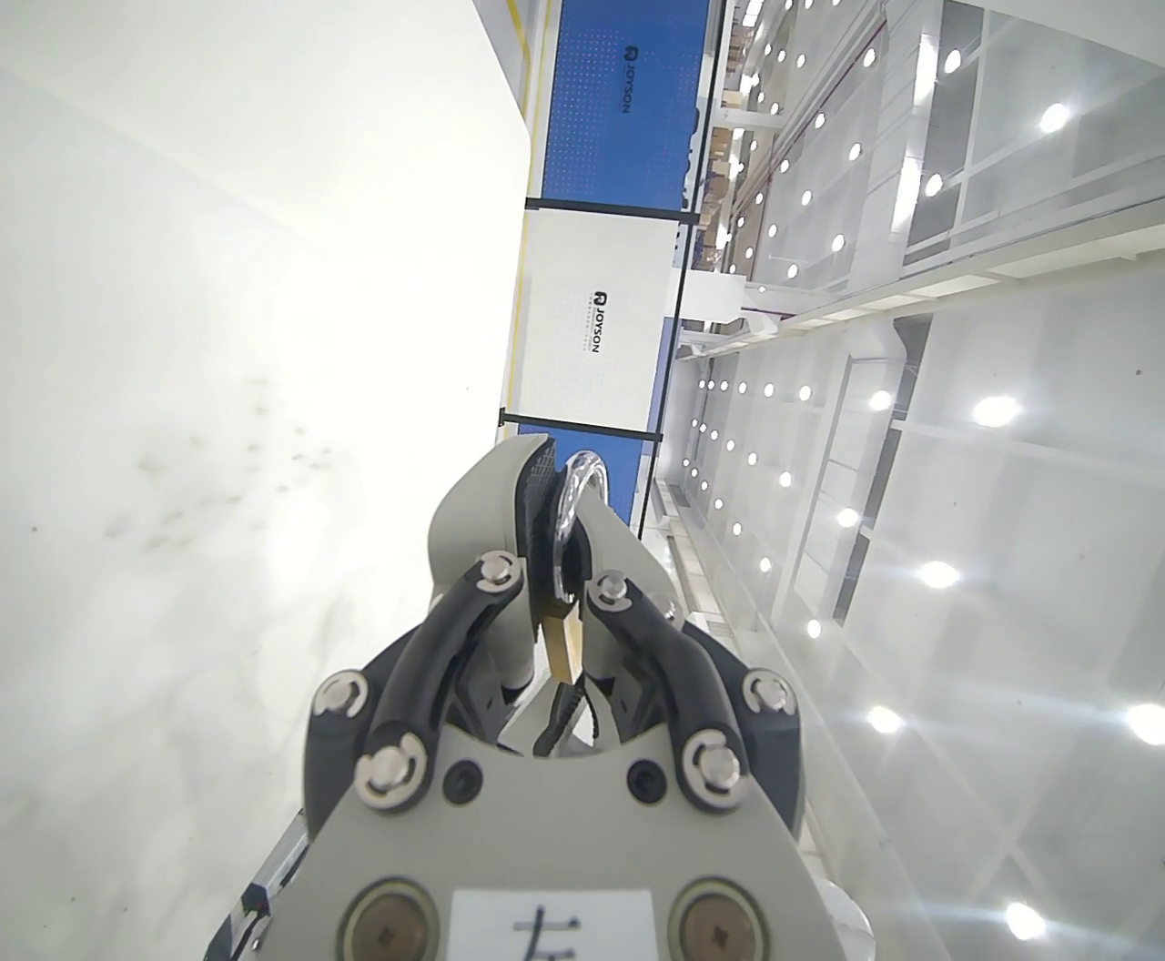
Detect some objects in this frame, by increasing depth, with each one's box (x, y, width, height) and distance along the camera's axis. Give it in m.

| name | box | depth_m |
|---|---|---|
| blue partition panel | [542, 0, 167, 210] | 2.285 |
| blue partition panel | [518, 425, 125, 100] | 2.980 |
| ceiling light | [972, 396, 47, 32] | 3.642 |
| ceiling light | [918, 561, 42, 28] | 4.016 |
| ceiling light | [866, 705, 38, 29] | 4.347 |

